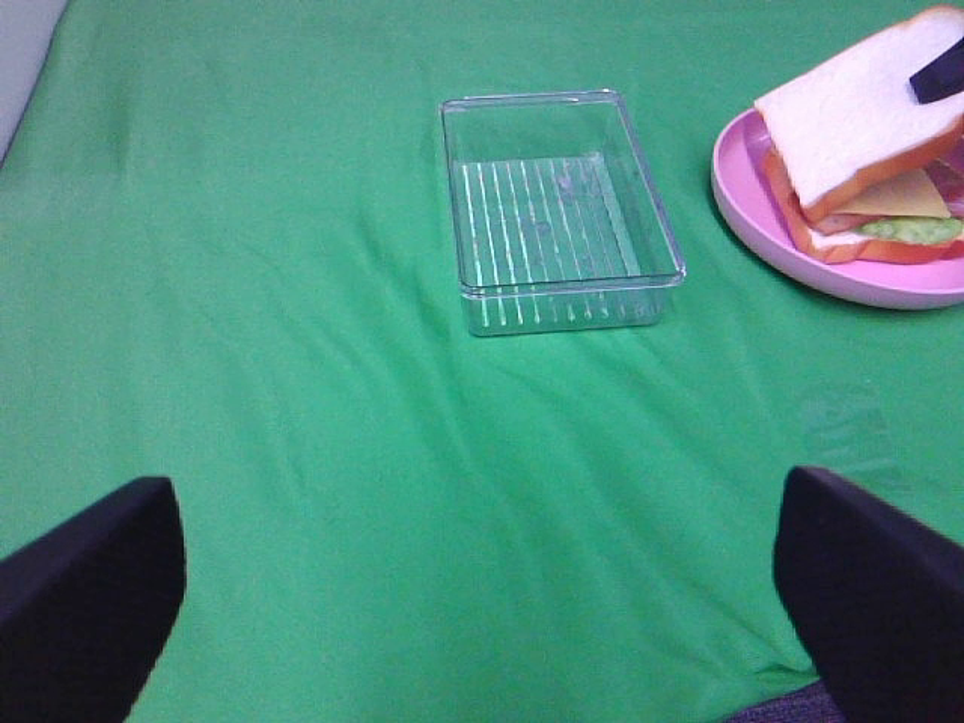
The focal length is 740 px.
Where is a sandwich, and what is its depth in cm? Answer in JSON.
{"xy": [862, 166], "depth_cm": 45.7}
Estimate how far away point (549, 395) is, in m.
0.431
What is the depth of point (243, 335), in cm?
45.8
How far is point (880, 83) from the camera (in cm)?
46.3
